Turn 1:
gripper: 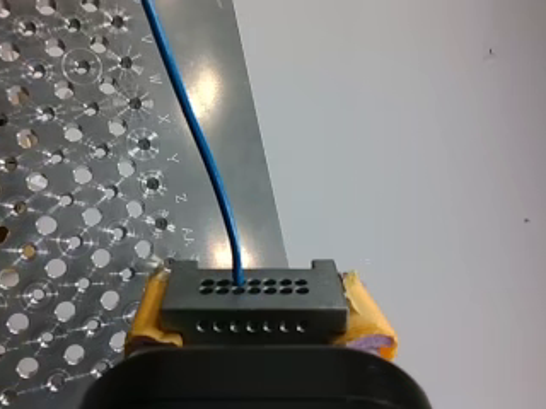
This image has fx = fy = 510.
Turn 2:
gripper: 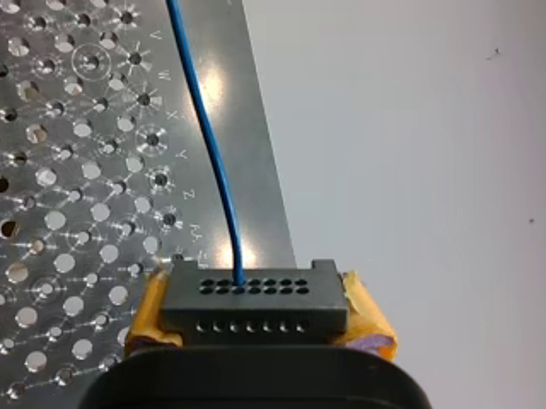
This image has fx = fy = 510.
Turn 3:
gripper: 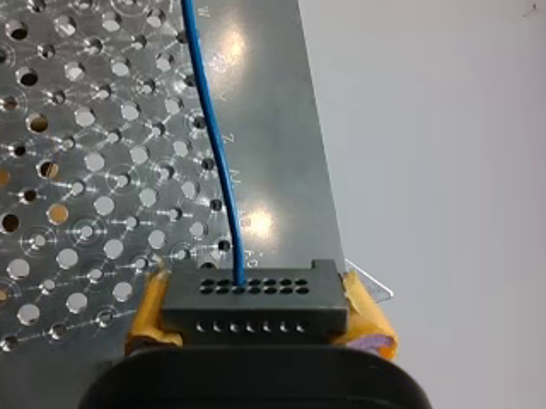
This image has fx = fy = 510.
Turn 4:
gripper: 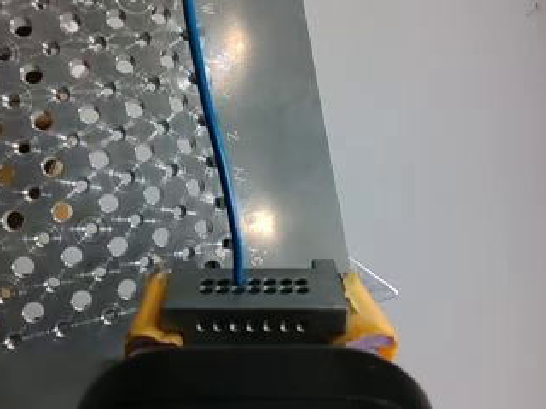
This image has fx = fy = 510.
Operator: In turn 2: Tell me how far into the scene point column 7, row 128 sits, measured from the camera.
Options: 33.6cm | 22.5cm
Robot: 22.5cm
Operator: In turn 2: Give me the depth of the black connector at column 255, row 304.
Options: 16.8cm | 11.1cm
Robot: 11.1cm
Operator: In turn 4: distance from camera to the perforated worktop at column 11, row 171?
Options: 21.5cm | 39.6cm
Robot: 21.5cm
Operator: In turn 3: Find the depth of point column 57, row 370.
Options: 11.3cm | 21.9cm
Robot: 21.9cm
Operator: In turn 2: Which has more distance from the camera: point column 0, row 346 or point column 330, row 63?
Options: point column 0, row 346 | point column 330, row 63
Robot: point column 330, row 63
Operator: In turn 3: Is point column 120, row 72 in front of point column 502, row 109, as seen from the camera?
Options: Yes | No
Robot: Yes
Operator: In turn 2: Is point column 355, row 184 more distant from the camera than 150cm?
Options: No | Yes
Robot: No
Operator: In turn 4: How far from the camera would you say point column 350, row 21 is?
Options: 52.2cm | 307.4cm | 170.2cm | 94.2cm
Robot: 94.2cm
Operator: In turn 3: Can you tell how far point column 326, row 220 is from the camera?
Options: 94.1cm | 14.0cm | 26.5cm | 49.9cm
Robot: 26.5cm
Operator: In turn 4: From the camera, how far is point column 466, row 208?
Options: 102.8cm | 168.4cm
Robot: 102.8cm
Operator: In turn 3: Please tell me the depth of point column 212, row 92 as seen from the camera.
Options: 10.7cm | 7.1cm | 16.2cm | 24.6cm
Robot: 24.6cm
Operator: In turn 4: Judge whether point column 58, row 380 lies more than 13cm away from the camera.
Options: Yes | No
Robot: Yes
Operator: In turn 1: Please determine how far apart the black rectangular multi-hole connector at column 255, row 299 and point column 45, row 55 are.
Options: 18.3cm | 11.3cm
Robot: 18.3cm
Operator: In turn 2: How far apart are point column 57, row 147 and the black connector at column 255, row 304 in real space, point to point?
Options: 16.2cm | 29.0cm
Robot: 16.2cm
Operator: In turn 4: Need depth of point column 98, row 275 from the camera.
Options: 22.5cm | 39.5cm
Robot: 22.5cm
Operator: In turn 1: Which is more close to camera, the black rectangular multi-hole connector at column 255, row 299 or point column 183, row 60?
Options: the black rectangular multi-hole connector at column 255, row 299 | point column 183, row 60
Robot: the black rectangular multi-hole connector at column 255, row 299
